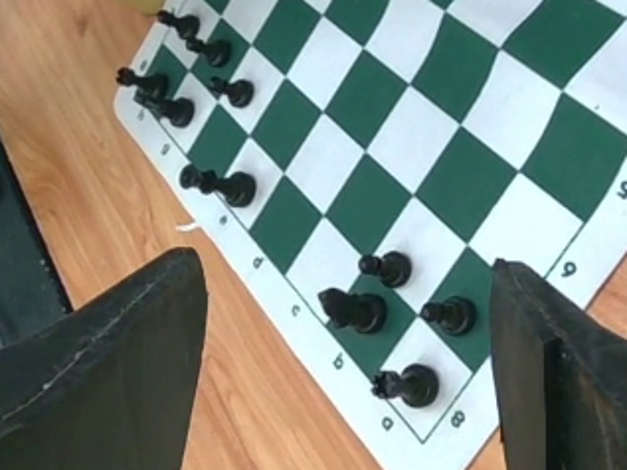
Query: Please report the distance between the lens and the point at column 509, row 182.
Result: about 33.5 cm
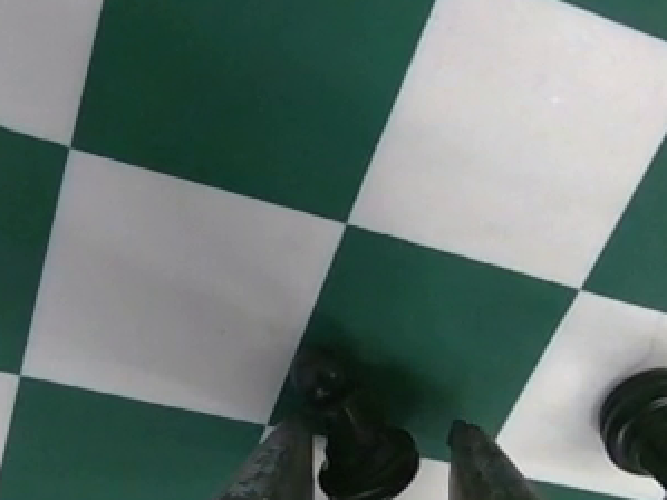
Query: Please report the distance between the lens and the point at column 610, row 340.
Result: about 14.8 cm
